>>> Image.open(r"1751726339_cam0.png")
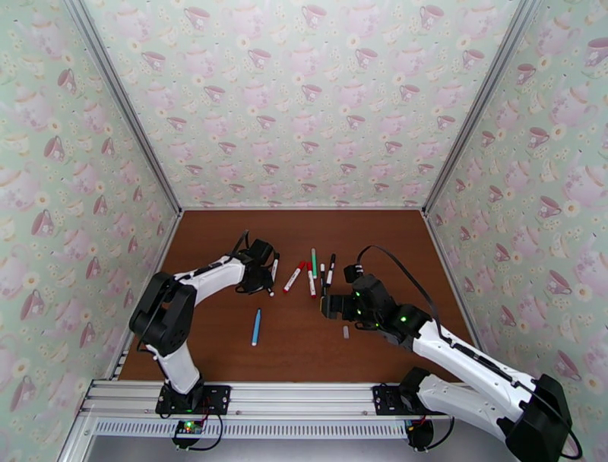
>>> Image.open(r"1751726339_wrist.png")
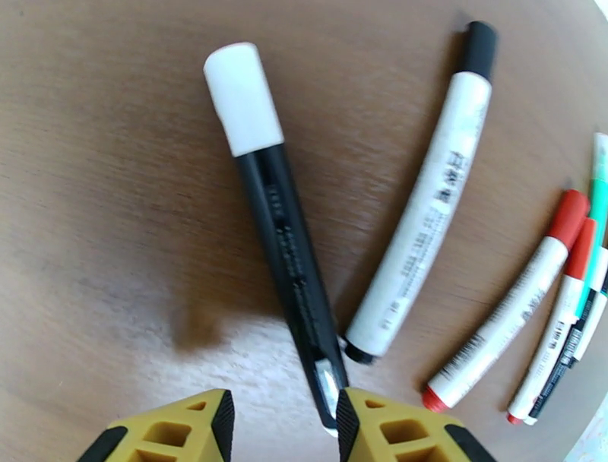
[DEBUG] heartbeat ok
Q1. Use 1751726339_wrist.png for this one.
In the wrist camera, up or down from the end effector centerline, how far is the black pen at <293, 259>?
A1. Up 0.038 metres.

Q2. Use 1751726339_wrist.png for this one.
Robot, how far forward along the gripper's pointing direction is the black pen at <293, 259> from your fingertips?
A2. Around 0.021 metres.

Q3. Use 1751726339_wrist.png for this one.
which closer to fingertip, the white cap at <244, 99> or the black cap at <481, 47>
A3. The white cap.

